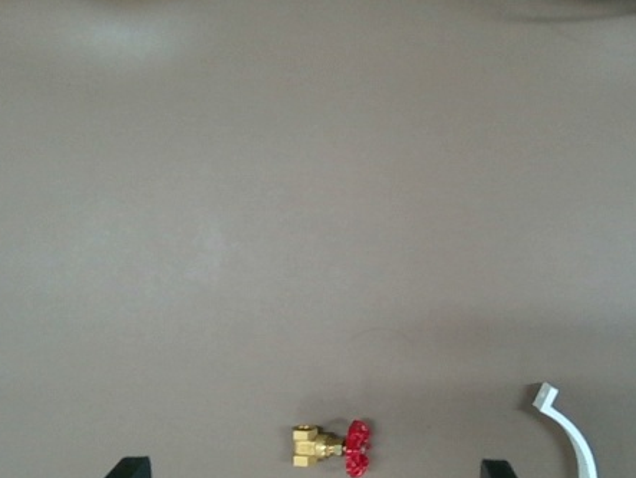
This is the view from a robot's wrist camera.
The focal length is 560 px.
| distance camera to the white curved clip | 49 cm |
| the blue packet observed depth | blue packet not visible |
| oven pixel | not in view |
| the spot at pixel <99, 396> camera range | 55 cm |
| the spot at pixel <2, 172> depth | 58 cm |
